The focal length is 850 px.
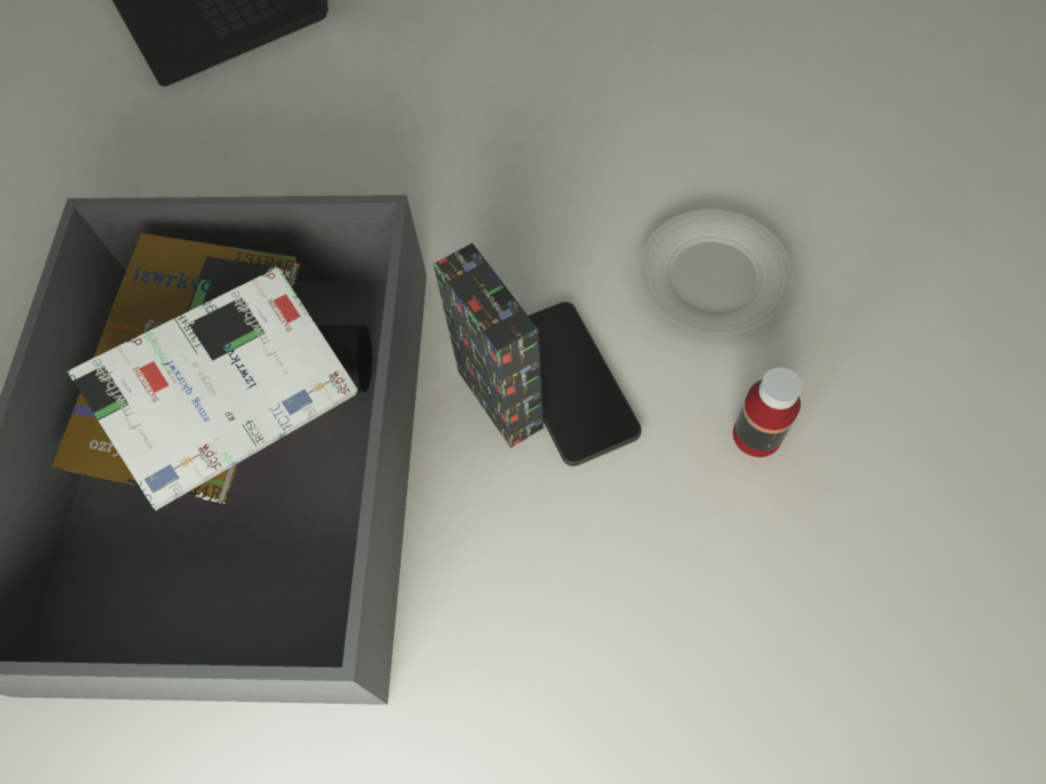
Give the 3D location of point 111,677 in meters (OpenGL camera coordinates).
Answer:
(-0.270, -0.187, -0.558)

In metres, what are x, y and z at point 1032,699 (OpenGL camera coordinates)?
(0.382, -0.231, -0.637)

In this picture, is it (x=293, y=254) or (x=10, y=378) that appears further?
(x=293, y=254)

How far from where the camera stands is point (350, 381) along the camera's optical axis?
0.690 metres

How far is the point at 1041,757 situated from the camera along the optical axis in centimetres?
61.9

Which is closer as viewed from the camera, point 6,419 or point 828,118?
point 6,419

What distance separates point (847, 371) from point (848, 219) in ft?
0.573

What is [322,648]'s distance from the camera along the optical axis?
0.674 meters

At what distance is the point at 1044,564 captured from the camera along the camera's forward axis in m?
0.682

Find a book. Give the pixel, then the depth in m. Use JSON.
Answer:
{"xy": [213, 386], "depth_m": 0.657}

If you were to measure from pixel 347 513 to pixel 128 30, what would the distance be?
67.9 centimetres

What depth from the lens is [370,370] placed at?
77.8 cm

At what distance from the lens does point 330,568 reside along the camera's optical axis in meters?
0.703

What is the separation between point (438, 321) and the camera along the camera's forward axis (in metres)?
0.811

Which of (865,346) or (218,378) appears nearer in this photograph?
(218,378)

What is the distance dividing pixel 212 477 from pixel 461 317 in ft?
0.761

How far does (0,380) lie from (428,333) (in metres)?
0.407

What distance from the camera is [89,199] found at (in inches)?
29.24

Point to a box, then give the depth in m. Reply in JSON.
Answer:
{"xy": [492, 343], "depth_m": 0.598}
